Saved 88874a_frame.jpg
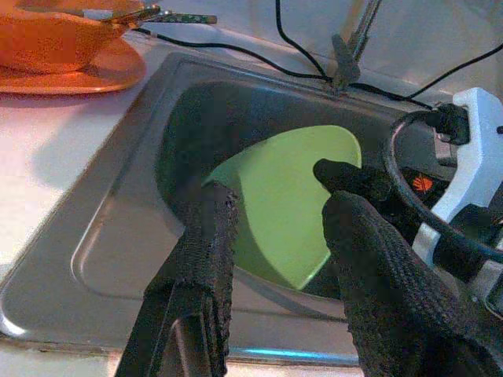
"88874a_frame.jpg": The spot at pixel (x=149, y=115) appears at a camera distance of twenty-eight centimetres.
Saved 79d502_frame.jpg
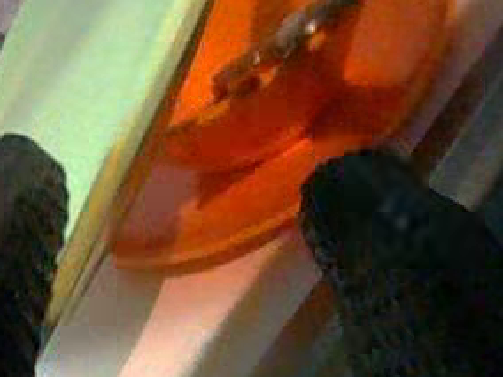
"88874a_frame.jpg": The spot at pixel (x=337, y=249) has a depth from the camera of nine centimetres.
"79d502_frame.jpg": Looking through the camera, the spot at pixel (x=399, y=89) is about thirty centimetres away.
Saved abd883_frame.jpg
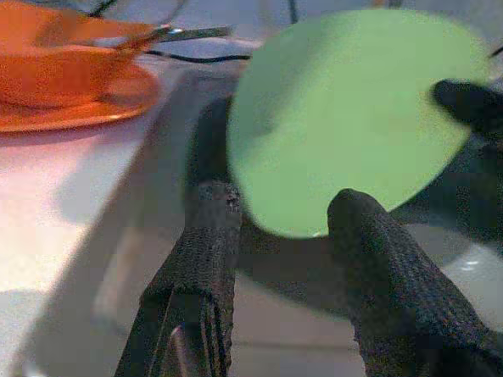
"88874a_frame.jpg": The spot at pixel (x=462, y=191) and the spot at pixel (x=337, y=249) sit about twelve centimetres from each other.
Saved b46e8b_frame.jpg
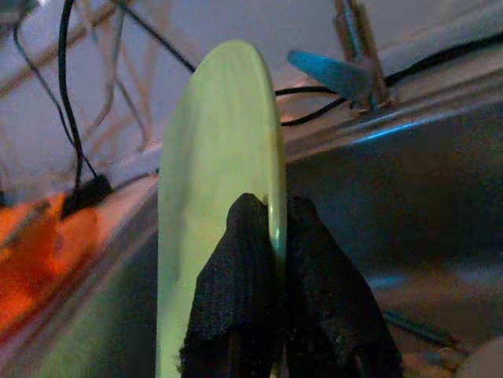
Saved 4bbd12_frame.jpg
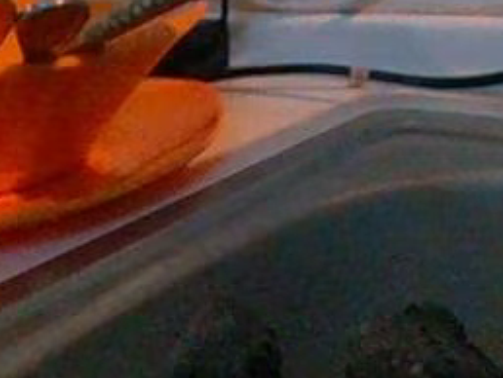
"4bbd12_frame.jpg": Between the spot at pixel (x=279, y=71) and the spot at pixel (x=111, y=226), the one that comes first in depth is the spot at pixel (x=111, y=226).
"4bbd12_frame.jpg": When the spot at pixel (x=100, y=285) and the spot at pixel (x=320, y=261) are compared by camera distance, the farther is the spot at pixel (x=320, y=261).
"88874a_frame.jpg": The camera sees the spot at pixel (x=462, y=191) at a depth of seventeen centimetres.
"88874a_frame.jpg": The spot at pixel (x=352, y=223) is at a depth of eight centimetres.
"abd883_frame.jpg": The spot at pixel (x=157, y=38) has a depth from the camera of twenty-seven centimetres.
